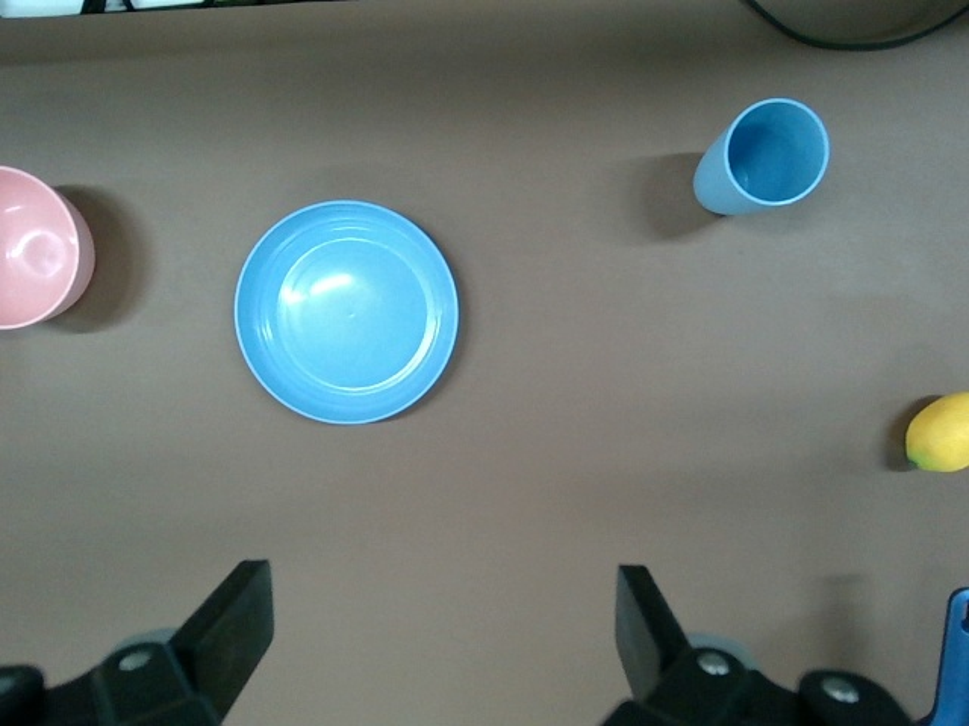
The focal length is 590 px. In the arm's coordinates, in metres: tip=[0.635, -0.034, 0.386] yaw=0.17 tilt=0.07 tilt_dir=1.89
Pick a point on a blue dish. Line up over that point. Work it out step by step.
Blue dish: pixel (344, 294)
Going straight down, the gripper lands at: (477, 410)
Error right in the image ≈ -0.119 m
Error up in the image ≈ 0.110 m
Image right, in the arm's axes = (cos(yaw), sin(yaw)) = (cos(0.17), sin(0.17)) = (0.986, 0.169)
Image up, in the arm's axes = (-sin(yaw), cos(yaw)) = (-0.169, 0.986)
Move = error right × image right + error up × image up = -0.119 × (0.986, 0.169) + 0.110 × (-0.169, 0.986) = (-0.136, 0.088) m
New position = tip + move = (0.635, -0.034) + (-0.136, 0.088) = (0.499, 0.054) m
Distance to move = √((-0.136)² + 0.088²) = 0.162 m
Lined up before the move (within 0.02 m)? 0.162 ≥ 0.02, so no
